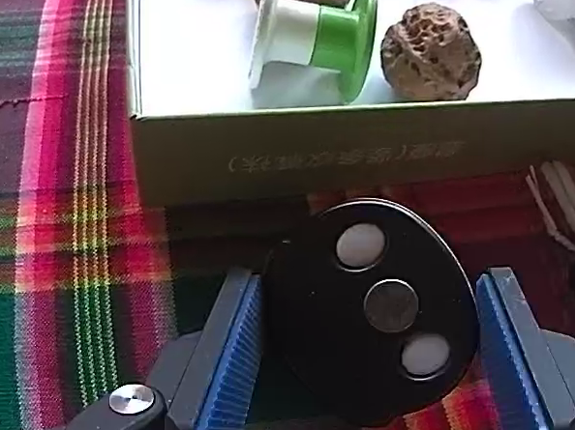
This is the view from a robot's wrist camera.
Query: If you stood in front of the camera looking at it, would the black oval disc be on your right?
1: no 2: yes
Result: 1
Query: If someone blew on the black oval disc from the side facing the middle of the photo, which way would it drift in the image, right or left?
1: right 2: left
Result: 1
